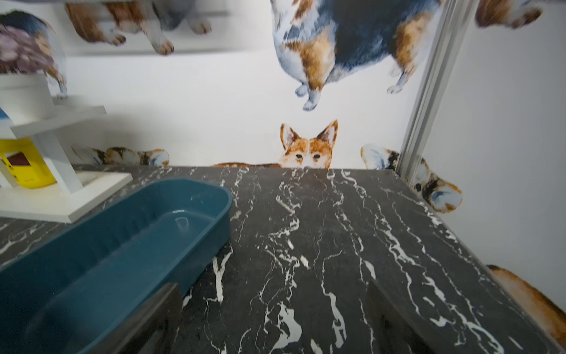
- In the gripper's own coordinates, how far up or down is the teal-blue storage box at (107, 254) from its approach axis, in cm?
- down by 12.9 cm
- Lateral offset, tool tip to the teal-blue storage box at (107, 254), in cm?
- left by 24.2 cm
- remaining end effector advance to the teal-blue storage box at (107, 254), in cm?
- about 14.5 cm
